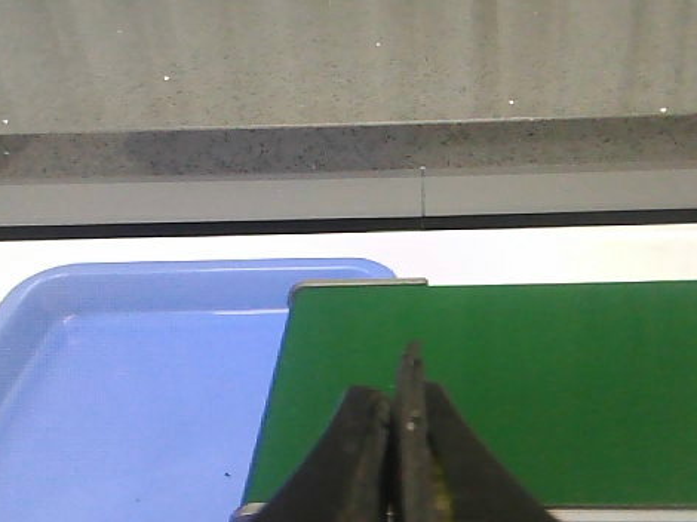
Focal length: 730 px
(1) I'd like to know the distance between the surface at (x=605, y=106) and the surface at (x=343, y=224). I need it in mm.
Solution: 224 millimeters
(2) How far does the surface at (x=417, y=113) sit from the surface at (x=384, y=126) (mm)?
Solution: 29 millimeters
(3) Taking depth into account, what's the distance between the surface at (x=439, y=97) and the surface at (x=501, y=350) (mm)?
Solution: 280 millimeters
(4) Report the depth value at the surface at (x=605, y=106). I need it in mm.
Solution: 538 millimeters
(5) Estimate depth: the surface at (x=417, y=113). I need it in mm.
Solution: 558 millimeters
